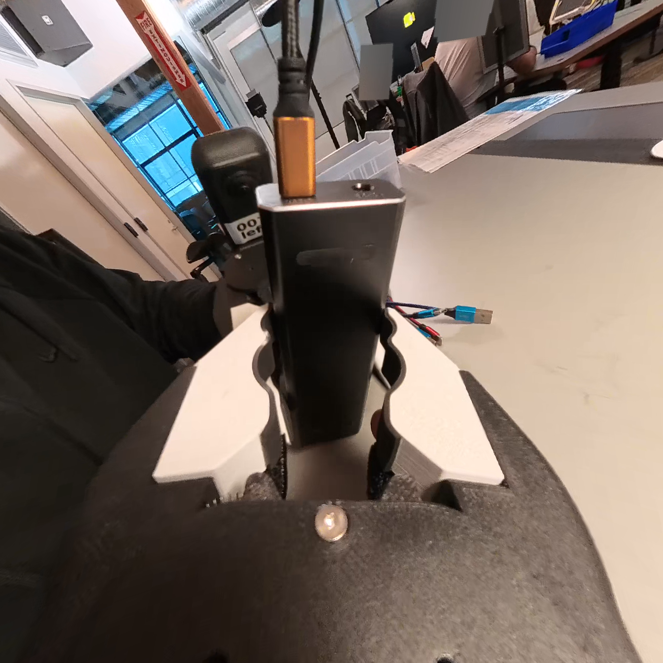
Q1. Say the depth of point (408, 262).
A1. 0.350 meters

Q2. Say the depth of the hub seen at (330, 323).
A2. 0.120 meters

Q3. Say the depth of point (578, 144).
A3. 0.364 meters

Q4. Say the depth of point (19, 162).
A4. 2.179 meters

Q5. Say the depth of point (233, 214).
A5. 0.197 meters

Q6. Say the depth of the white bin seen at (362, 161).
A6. 0.528 meters

